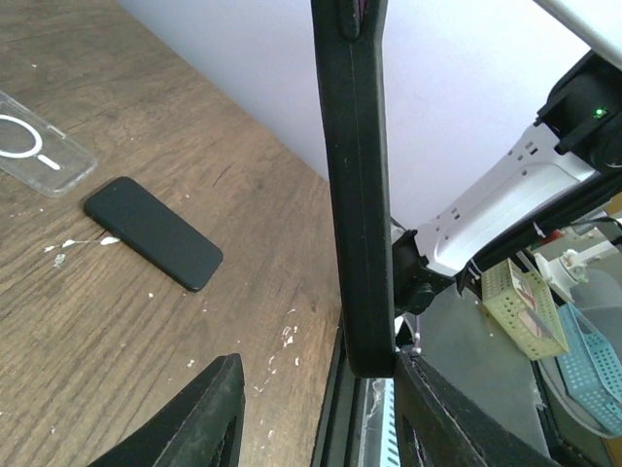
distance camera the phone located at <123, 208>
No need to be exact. about 40 centimeters
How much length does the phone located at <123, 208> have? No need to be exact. about 15 centimeters
